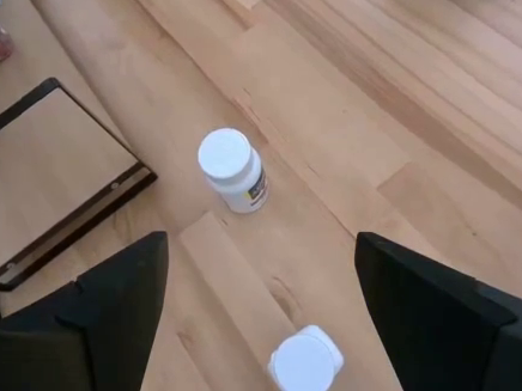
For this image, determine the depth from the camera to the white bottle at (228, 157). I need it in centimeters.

The camera is 30.9cm from the white bottle at (228, 157).

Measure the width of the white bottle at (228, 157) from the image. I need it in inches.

The white bottle at (228, 157): about 1.9in.

